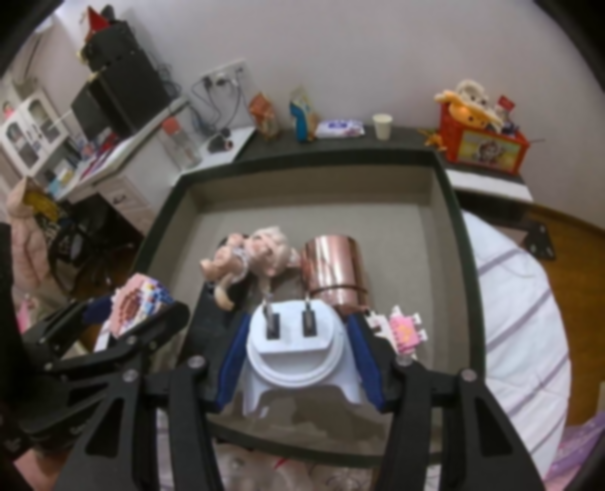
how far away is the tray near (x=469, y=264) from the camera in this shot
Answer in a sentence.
The tray near (x=469, y=264) is at a depth of 11.8cm.
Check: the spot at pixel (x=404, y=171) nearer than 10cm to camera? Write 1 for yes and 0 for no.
0
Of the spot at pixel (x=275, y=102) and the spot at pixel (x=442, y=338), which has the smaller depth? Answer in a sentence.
Comparing the spot at pixel (x=275, y=102) and the spot at pixel (x=442, y=338), the smaller distance from the camera belongs to the spot at pixel (x=442, y=338).
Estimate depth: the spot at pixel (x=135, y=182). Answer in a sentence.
Relative to the camera, the spot at pixel (x=135, y=182) sits at a depth of 72.5cm.
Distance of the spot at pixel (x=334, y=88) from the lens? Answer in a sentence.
From the viewpoint of this photo, the spot at pixel (x=334, y=88) is 74.4cm away.
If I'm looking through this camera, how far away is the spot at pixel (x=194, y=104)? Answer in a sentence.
The z-distance from the camera to the spot at pixel (x=194, y=104) is 89.1cm.
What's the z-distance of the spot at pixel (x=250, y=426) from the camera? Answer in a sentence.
From where the picture was taken, the spot at pixel (x=250, y=426) is about 14.4cm away.
